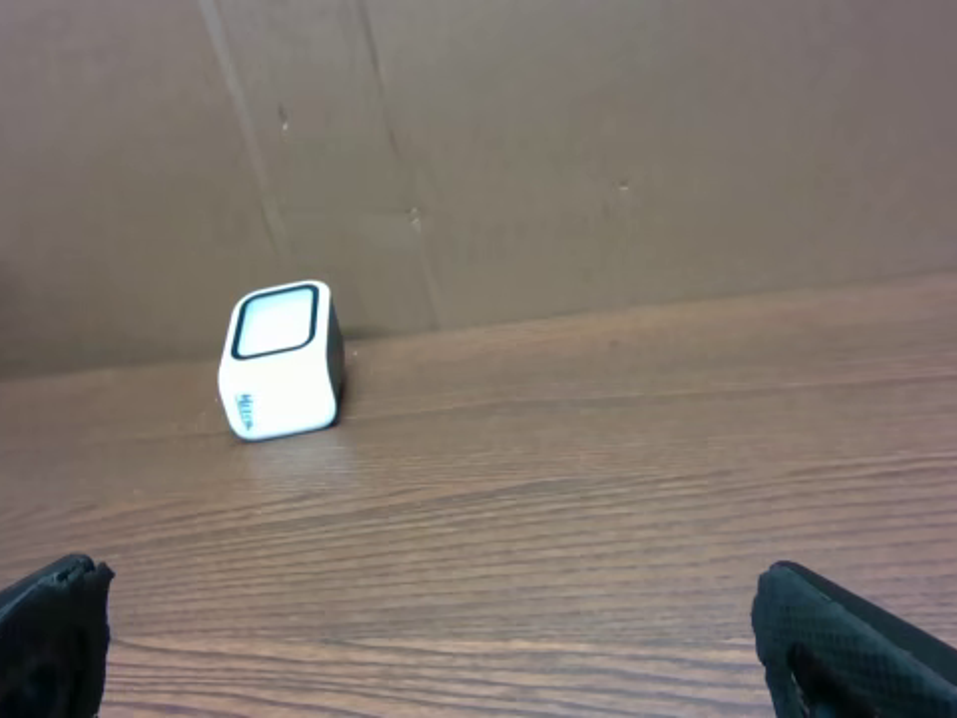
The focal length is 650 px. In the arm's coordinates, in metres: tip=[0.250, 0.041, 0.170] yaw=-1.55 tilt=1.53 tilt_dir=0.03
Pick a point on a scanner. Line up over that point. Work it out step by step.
Scanner: pixel (280, 359)
Spot straight below the gripper: below the picture
Error right in the picture ~ -0.163 m
Error up in the picture ~ 0.380 m
Picture right, in the arm's axes = (cos(yaw), sin(yaw)) = (cos(-1.55), sin(-1.55)) = (0.021, -1.000)
Picture up, in the arm's axes = (-sin(yaw), cos(yaw)) = (1.000, 0.021)
Move = error right * picture right + error up * picture up = -0.163 * (0.021, -1.000) + 0.380 * (1.000, 0.021) = (0.377, 0.171) m
Goal = tip + move = (0.250, 0.041) + (0.377, 0.171) = (0.627, 0.212) m
Distance to move = sqrt(0.377**2 + 0.171**2) = 0.414 m
Lined up to begin with (within 0.02 m)? 0.414 >= 0.02, so no
